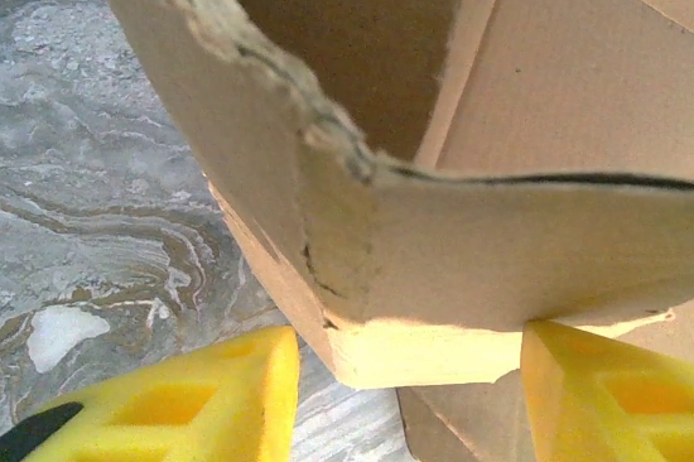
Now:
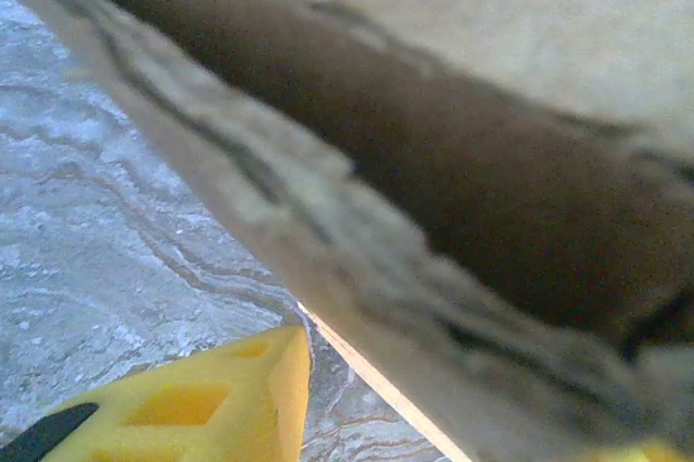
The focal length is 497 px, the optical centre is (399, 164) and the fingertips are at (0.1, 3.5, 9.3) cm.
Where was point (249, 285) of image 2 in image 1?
[121, 221]
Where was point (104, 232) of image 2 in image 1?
out of view
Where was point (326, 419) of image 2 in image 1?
[226, 320]
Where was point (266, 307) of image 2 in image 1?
[145, 237]
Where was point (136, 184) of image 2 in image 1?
out of view
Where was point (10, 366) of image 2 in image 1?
out of view
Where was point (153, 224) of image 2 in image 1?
out of view
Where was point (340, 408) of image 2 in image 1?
[237, 307]
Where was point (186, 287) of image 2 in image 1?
[50, 234]
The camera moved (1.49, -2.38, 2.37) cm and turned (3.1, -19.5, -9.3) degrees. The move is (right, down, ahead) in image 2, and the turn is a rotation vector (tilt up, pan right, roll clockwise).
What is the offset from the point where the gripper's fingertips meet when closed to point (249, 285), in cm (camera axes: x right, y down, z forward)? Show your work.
Same point in image 1: (121, 221)
Lens distortion: small
Without the rotation = (121, 221) rotated by (-3.1, 19.5, 9.3) degrees = (306, 212)
Parallax in y = 212 - 285 = -73 px
Pixels from centre = 212 - 164 = 48 px
Depth = (focal length * move down - pixels from centre * move ahead) / parallax = (497 * (-2.38) - 48 * 2.37) / (-73) = (-1182.86 - 113.76) / (-73) = -1296.62 / (-73) = 17.8 cm
Right of the camera = (x - centre x) * depth / focal length = (249 - 399) * 17.8 / 497 = -5.4 cm
Down from the camera = (y - centre y) * depth / focal length = (285 - 164) * 17.8 / 497 = 4.3 cm
Offset = (right, down, depth) - fingertips = (-5.4, 4.3, 17.8) - (0.1, 3.5, 9.3) = (-5.5, 0.8, 8.5) cm
Between the fingers? no
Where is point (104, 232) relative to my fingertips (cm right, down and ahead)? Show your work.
Same point in image 1: out of view, so can't triangulate
Estimated depth ~ 17.6 cm
Right of the camera ~ -10.6 cm
Down from the camera ~ 2.4 cm
Offset = (right, down, depth) - fingertips = (-10.6, 2.4, 17.6) - (0.1, 3.5, 9.3) = (-10.7, -1.1, 8.3) cm
Between the fingers? no
